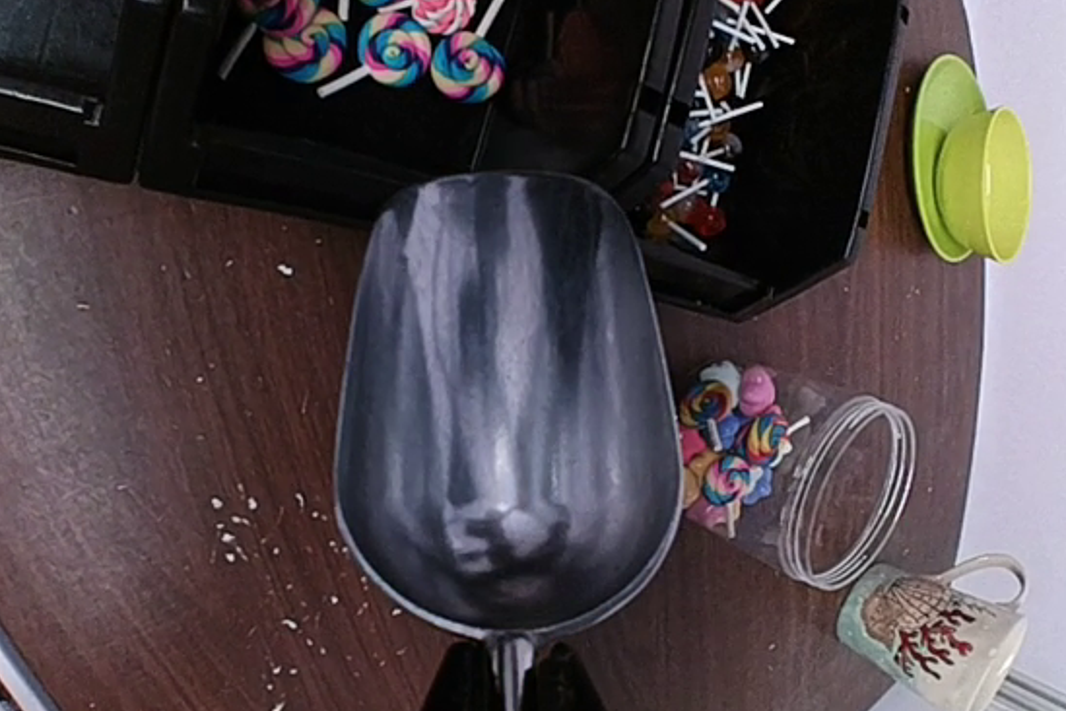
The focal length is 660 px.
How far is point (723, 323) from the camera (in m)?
0.32
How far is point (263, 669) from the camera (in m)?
0.23
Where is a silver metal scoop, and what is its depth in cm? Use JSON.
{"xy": [507, 476], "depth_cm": 9.2}
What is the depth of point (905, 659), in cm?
37.7
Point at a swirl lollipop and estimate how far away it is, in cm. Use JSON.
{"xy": [305, 57], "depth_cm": 18.5}
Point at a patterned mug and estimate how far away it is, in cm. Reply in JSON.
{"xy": [948, 642], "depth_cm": 35.4}
